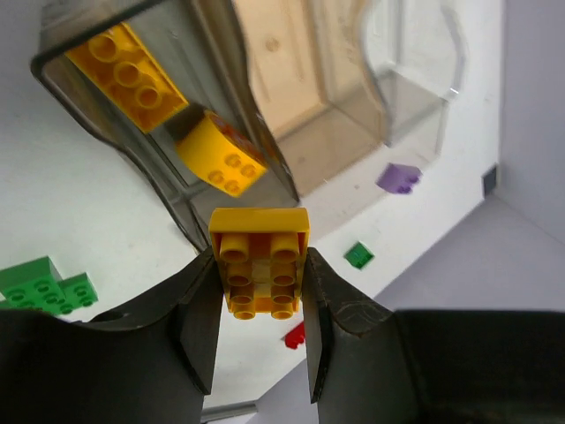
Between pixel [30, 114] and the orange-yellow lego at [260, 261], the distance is 161 mm.
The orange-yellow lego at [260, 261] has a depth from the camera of 129 mm.
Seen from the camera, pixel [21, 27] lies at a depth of 164 mm.
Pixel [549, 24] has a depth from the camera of 309 mm.
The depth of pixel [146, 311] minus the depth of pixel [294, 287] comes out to -66 mm.
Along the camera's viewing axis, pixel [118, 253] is 290 mm out.
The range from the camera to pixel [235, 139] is 235 mm.
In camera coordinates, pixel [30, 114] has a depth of 190 mm.
